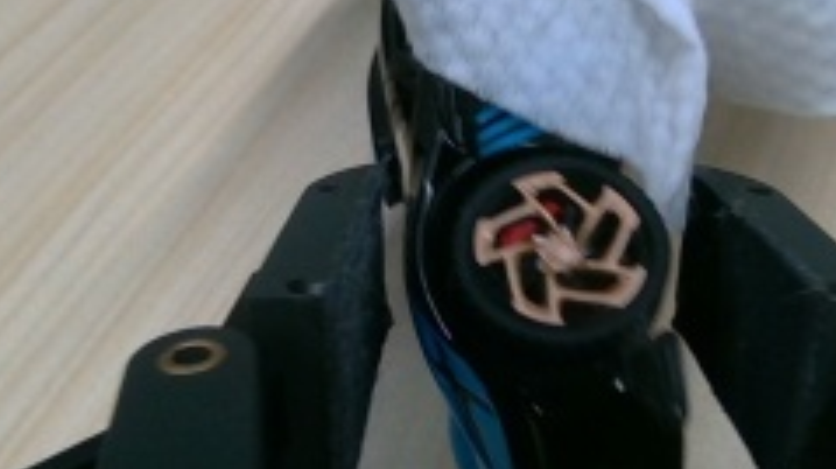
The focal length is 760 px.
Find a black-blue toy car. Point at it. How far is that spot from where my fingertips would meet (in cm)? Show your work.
Where the fingertips would meet: at (537, 218), depth ≈ 11.2 cm
Black-blue toy car: at (533, 334), depth ≈ 6.7 cm
Ahead = object depth - fingertip depth = 6.7 - 11.2 = -4.5 cm
Right of the fingertips ≈ -0.5 cm
Down from the fingertips ≈ 0.8 cm
Total distance = √(ahead² + right² + down²) = √((-4.5)² + (-0.5)² + 0.8²) = 4.6 cm
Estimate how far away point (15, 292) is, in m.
0.155
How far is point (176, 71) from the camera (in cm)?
18.5
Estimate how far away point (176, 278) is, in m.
0.153
